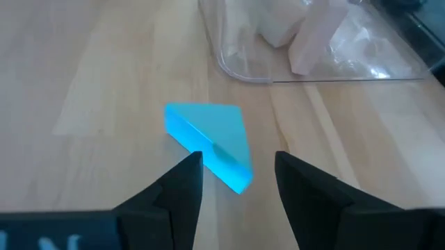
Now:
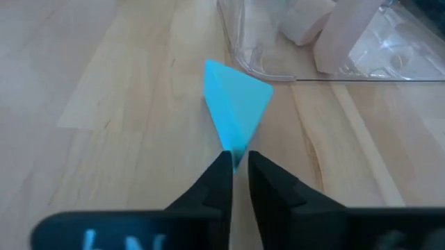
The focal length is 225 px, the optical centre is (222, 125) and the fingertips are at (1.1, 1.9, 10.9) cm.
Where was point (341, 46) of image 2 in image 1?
[313, 49]
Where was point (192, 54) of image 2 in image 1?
[177, 58]
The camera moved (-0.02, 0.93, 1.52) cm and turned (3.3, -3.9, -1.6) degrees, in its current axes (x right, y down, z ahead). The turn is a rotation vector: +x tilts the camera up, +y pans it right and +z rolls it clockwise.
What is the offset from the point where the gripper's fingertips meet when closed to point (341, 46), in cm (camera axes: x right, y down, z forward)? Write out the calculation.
Same point in image 1: (313, 49)
Lens distortion: small
Corrected for the turn = (313, 49) rotated by (-3.3, 3.9, 1.6) degrees = (332, 64)
Disparity in y = 64 − 46 = 18 px
Pixels from centre = 64 − 125 = -61 px
Depth = (focal length × move down − pixels from centre × move ahead) / disparity = (225 × 0.93 − (-61) × 1.52) / 18 = (209.25 − (-92.72)) / 18 = 301.97 / 18 = 16.8 cm
Right of the camera = (x − centre x) × depth / focal length = (341 − 222) × 16.8 / 225 = 8.9 cm
Down from the camera = (y − centre y) × depth / focal length = (46 − 125) × 16.8 / 225 = -5.9 cm
From the fingertips = (right, down, depth) − fingertips = (8.9, -5.9, 16.8) − (1.1, 1.9, 10.9) = (7.8, -7.8, 5.9) cm
Would closing now pinch that exact spot? no
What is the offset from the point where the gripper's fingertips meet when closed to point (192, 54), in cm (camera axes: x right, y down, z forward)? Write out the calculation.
Same point in image 1: (177, 58)
Lens distortion: small
Corrected for the turn = (177, 58) rotated by (-3.3, 3.9, 1.6) degrees = (195, 72)
Disparity in y = 72 − 54 = 18 px
Pixels from centre = 72 − 125 = -53 px
Depth = (focal length × move down − pixels from centre × move ahead) / disparity = (225 × 0.93 − (-53) × 1.52) / 18 = (209.25 − (-80.56)) / 18 = 289.81 / 18 = 16.1 cm
Right of the camera = (x − centre x) × depth / focal length = (192 − 222) × 16.1 / 225 = -2.1 cm
Down from the camera = (y − centre y) × depth / focal length = (54 − 125) × 16.1 / 225 = -5.1 cm
From the fingertips = (right, down, depth) − fingertips = (-2.1, -5.1, 16.1) − (1.1, 1.9, 10.9) = (-3.2, -7.0, 5.2) cm
Would closing now pinch that exact spot? no
